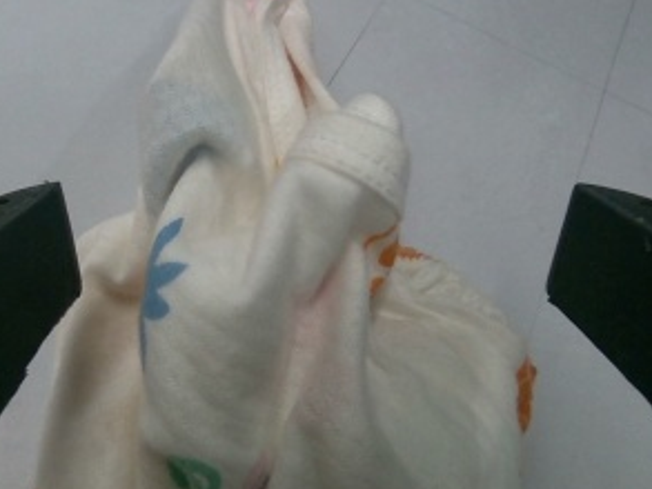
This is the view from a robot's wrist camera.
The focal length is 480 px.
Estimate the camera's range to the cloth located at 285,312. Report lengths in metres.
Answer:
0.086 metres
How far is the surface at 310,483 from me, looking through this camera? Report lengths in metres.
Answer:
0.080 metres
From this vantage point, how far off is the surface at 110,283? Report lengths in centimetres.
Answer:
10.5 centimetres
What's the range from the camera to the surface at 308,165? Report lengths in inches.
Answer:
3.3 inches
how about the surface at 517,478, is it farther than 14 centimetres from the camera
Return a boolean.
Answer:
False
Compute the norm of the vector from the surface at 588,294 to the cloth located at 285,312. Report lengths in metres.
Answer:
0.051 metres
